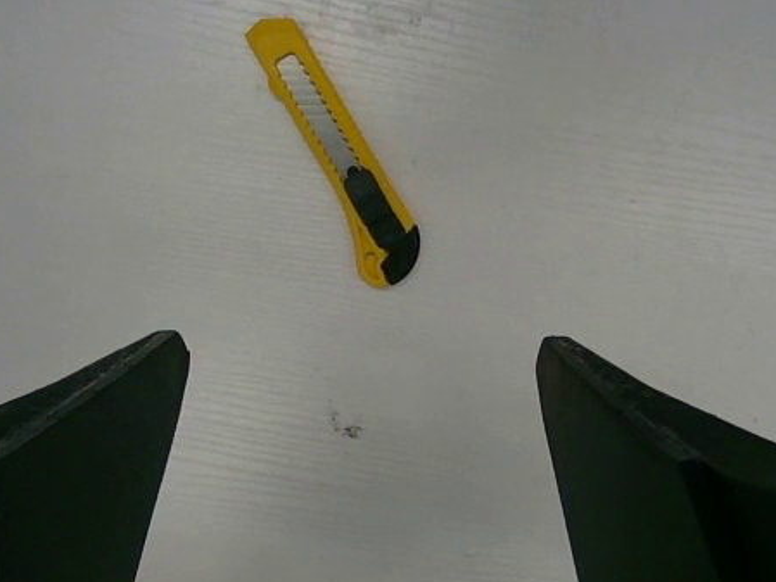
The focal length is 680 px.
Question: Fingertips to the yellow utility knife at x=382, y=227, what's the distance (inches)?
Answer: 6 in

